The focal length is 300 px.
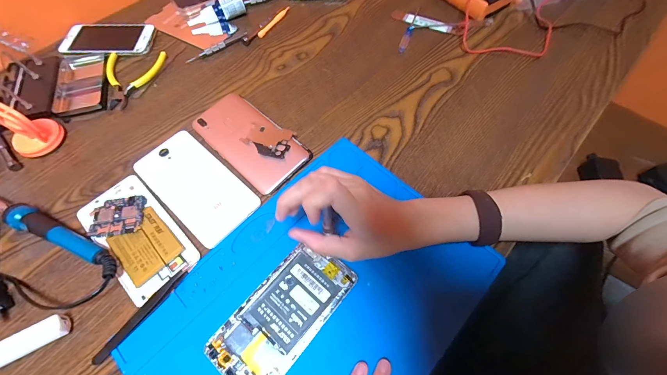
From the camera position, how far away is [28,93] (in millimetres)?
408

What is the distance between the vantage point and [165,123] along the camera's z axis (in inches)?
15.68

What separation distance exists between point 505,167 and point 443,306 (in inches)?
7.29

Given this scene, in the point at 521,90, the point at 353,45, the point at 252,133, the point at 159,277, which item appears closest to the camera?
the point at 159,277

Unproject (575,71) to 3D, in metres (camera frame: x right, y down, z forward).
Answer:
(0.355, -0.170, 0.437)

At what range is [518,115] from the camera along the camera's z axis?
0.399m

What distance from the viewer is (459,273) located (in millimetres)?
296

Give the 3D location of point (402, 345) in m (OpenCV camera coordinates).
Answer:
(0.063, 0.143, 0.270)

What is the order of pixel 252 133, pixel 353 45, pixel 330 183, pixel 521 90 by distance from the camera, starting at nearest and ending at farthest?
pixel 330 183 → pixel 252 133 → pixel 521 90 → pixel 353 45

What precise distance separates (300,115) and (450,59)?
9.43 inches

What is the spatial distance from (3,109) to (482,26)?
0.652 meters

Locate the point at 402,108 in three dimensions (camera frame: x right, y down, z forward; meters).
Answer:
(0.093, -0.107, 0.401)

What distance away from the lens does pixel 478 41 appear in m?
0.467

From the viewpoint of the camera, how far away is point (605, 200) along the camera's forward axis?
0.948 ft

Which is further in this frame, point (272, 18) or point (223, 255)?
point (272, 18)

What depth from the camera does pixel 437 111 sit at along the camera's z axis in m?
0.401

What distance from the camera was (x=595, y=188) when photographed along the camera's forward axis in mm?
299

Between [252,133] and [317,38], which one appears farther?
[317,38]

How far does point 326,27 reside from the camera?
48.7 centimetres

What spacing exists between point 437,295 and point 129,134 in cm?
42.2

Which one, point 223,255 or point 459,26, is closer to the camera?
point 223,255

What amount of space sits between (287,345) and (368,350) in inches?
2.87

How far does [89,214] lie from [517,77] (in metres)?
0.579
